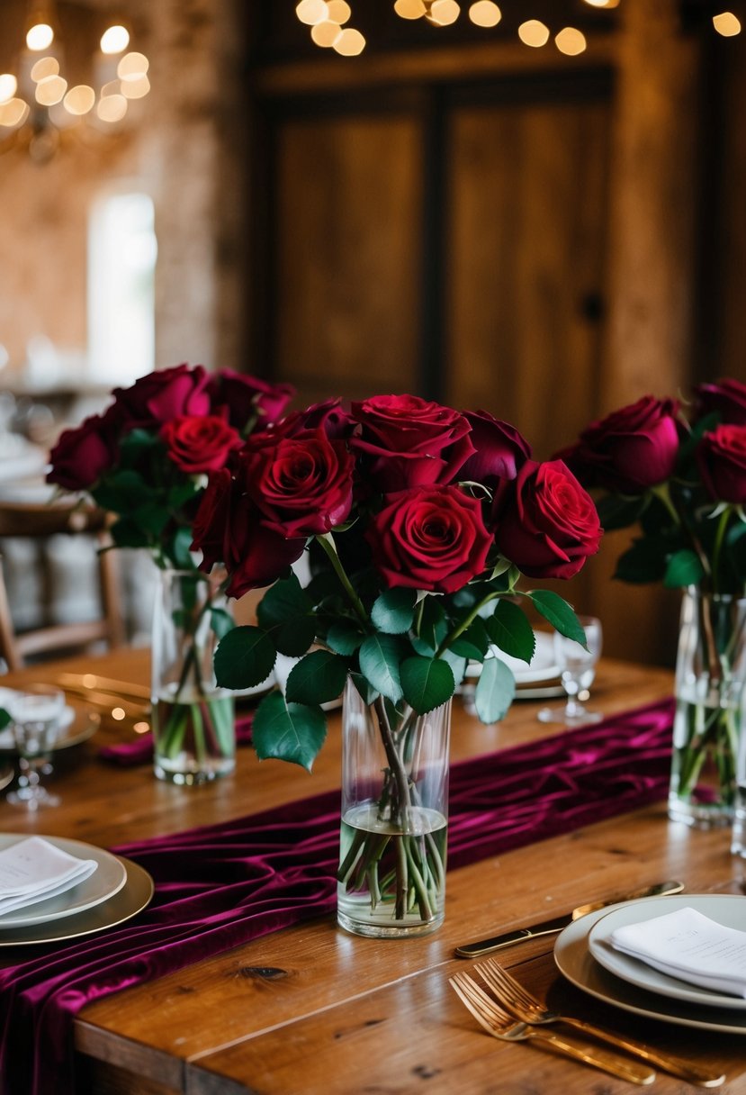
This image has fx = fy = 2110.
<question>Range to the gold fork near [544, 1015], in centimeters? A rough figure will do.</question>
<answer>~144 centimeters</answer>
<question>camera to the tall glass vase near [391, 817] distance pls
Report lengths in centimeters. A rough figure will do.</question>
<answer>~154 centimeters</answer>
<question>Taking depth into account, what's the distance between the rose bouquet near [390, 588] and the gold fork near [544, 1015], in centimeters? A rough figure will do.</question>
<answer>~31 centimeters</answer>
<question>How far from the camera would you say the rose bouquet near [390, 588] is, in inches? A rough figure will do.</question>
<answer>~58 inches</answer>
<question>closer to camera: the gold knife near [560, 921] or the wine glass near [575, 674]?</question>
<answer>the gold knife</answer>
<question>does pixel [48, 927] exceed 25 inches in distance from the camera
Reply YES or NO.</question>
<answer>YES</answer>
